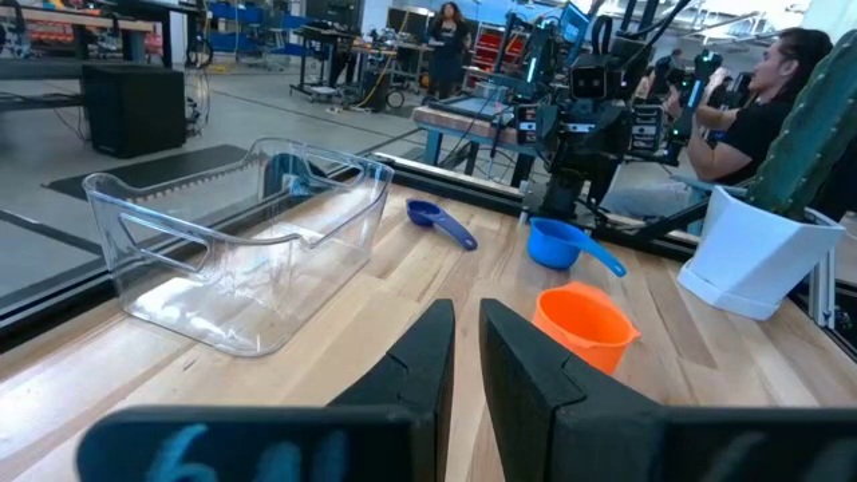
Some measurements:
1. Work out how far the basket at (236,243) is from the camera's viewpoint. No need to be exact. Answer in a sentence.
In this image, the depth of the basket at (236,243) is roughly 29 cm.
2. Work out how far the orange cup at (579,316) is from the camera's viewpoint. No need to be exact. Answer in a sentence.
In this image, the depth of the orange cup at (579,316) is roughly 42 cm.
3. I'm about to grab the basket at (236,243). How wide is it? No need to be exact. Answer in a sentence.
The breadth of the basket at (236,243) is about 25 cm.
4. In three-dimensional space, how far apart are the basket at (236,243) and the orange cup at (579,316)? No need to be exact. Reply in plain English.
Straight-line distance, the basket at (236,243) to the orange cup at (579,316): 31 cm.
